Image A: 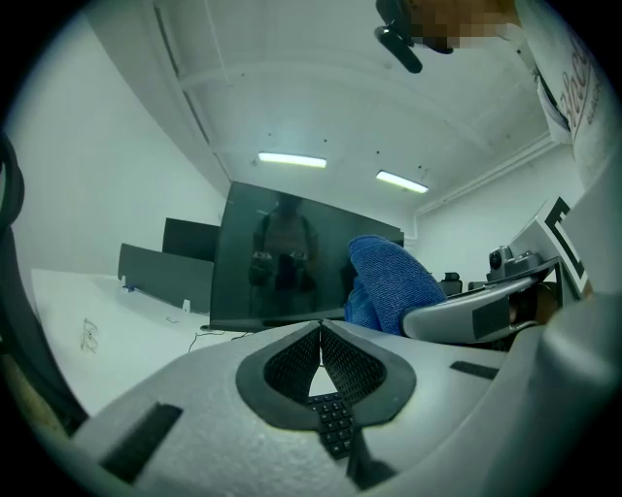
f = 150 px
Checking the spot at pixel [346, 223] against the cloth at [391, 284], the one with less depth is the cloth at [391, 284].
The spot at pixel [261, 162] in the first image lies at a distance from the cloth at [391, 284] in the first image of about 150.1 in.
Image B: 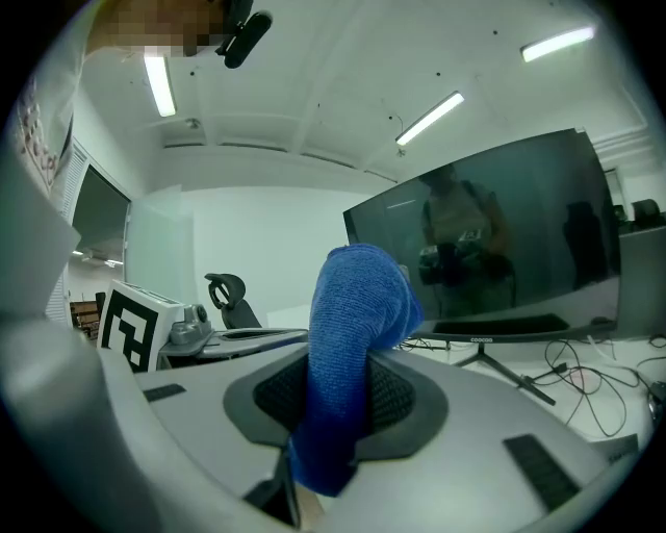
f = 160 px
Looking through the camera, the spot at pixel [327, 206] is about 99.7 in away.
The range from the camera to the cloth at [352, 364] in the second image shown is 3.0 in.
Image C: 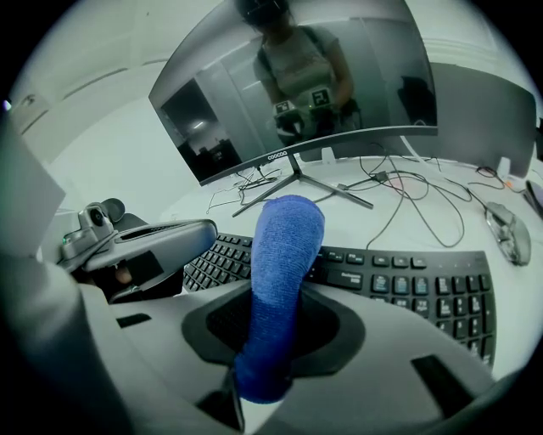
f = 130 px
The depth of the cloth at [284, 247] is 3.4 in.
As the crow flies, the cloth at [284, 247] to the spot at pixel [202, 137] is 13.9 in.
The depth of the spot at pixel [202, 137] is 10.8 in.
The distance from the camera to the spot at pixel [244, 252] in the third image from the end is 12.7 in.
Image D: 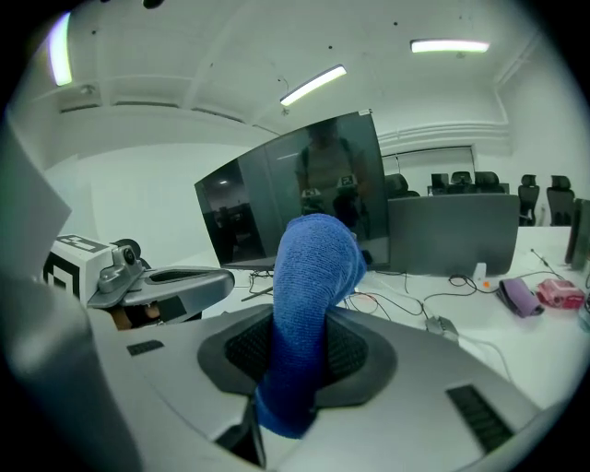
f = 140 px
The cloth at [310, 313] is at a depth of 2.9 in.
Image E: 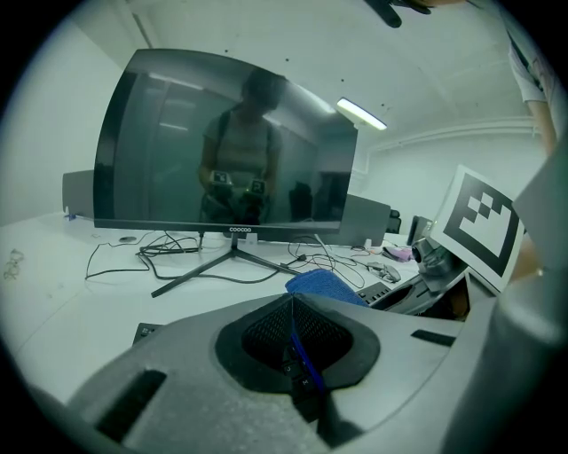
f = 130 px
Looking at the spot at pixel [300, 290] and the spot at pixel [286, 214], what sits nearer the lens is the spot at pixel [300, 290].
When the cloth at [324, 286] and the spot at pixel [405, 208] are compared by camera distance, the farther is the spot at pixel [405, 208].
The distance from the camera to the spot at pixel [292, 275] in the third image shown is 3.1 in.
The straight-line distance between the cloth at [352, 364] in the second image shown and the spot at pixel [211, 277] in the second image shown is 27.2 in.
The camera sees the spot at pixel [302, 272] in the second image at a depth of 85.0 in.
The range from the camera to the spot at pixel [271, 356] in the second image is 2.9 in.
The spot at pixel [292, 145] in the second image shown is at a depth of 90.0 in.
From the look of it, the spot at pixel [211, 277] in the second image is 21.3 in from the camera.
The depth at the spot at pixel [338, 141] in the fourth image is 10.2 in.
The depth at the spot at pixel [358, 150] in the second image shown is 108.5 in.
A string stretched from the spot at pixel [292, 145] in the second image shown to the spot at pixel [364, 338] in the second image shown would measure 124.7 in.
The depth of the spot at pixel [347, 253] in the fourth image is 3.9 in.
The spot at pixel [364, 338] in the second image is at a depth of 3.3 in.
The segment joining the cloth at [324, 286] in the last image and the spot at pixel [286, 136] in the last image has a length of 11.5 in.
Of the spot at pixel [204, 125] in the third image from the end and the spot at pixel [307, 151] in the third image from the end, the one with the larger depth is the spot at pixel [307, 151] in the third image from the end.
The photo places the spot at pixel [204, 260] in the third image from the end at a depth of 8.8 in.
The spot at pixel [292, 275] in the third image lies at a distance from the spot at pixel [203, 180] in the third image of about 16.7 in.
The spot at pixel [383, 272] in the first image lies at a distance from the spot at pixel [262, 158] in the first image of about 110.5 in.
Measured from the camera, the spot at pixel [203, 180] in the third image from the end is 15.2 in away.
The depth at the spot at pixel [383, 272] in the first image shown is 4.9 in.
